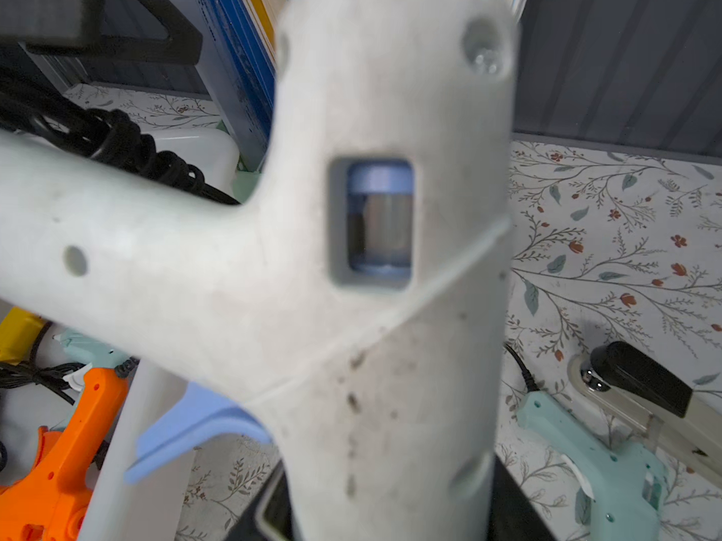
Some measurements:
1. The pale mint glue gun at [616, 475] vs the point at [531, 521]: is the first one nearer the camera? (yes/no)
no
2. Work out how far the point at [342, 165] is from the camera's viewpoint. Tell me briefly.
About 5.1cm from the camera.
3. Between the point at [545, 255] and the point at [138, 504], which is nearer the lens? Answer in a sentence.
The point at [138, 504] is closest.
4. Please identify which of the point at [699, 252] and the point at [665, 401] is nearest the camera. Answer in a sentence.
It looks like the point at [665, 401] is nearer.
